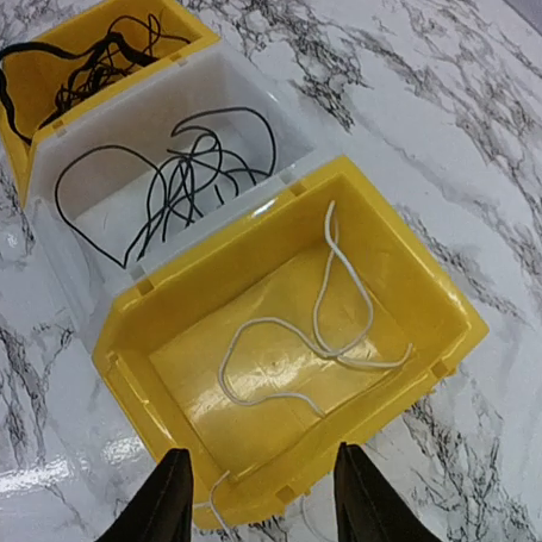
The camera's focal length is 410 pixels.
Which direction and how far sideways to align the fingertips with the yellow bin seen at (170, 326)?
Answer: Left by 5.3 cm
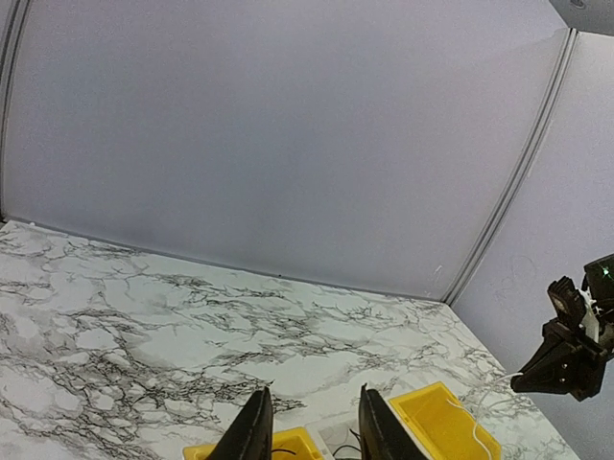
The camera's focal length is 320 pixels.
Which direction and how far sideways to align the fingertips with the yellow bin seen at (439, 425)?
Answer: Right by 18.3 cm
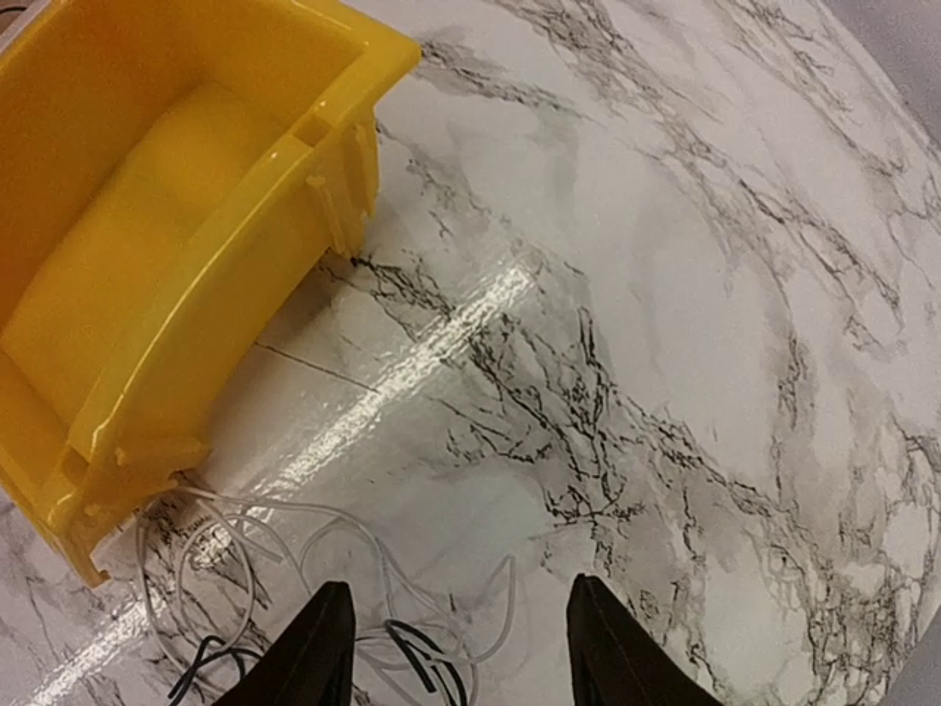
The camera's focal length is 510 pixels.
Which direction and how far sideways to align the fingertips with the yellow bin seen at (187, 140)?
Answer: Left by 10.9 cm
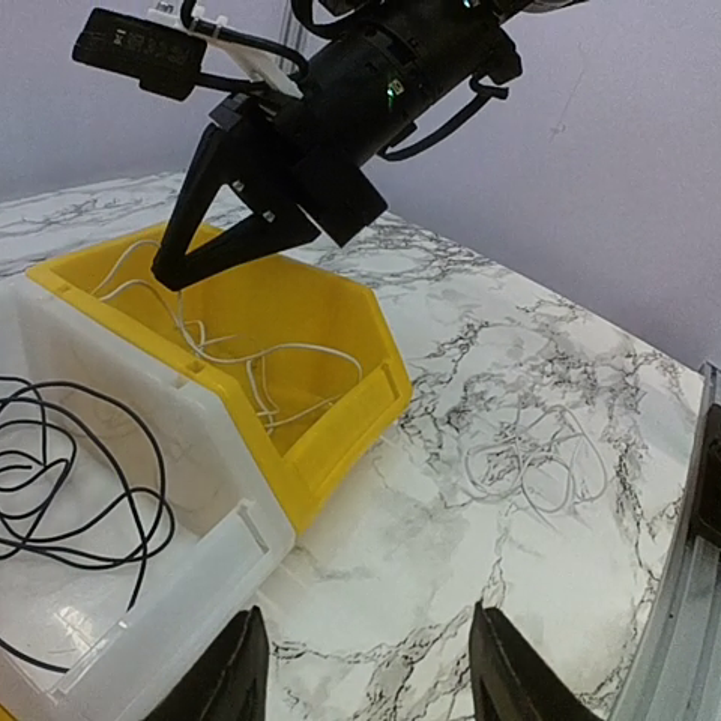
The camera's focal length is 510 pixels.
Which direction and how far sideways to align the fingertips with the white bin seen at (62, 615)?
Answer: Left by 12.0 cm
